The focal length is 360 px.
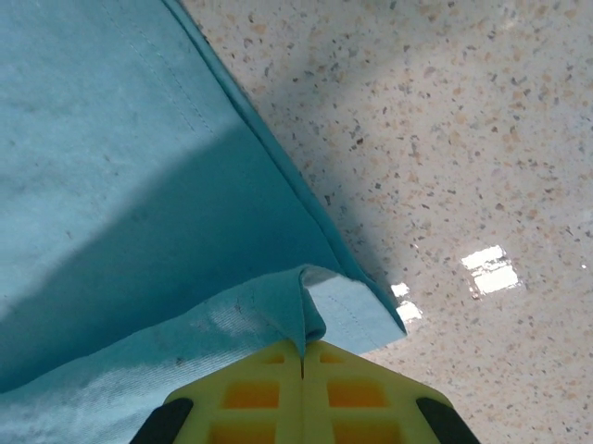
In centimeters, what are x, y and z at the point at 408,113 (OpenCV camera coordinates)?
(4.3, -4.4, 14.1)

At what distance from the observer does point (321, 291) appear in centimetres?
16.2

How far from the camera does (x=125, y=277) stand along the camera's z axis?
182 mm

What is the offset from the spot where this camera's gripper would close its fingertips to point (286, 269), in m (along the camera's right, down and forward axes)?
(-0.007, -0.014, 0.078)

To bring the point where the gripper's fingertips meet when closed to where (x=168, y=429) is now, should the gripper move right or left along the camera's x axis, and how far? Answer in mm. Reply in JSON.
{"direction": "left", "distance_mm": 21}

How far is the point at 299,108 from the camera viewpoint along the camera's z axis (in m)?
0.145

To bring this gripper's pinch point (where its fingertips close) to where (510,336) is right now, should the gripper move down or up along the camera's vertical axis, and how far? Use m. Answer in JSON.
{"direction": "down", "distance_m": 0.019}

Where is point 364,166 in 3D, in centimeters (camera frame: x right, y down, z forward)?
(2.8, -2.5, 15.0)

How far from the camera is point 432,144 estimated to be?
14.5 centimetres

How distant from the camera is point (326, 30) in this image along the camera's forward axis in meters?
0.134

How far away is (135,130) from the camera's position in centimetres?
15.4

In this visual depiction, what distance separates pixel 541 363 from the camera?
0.178 metres

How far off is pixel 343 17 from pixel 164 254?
129 mm

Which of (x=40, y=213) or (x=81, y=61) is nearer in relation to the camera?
(x=81, y=61)

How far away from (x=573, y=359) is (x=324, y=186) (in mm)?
149

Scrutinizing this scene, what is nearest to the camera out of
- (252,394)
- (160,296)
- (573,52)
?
(252,394)

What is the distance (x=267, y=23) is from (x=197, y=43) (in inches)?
1.11

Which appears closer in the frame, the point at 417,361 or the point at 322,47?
the point at 322,47

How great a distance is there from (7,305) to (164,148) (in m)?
0.131

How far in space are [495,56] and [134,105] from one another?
142 mm

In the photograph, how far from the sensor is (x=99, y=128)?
15.5cm

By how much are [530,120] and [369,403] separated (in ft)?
0.413

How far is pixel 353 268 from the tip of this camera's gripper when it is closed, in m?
0.079

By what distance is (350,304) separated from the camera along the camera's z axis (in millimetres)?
168

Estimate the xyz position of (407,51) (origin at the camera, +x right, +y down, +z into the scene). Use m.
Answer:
(0.041, -0.065, 0.134)

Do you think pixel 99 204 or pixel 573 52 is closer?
pixel 573 52

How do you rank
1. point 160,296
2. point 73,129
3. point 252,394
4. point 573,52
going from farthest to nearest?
point 160,296, point 73,129, point 573,52, point 252,394
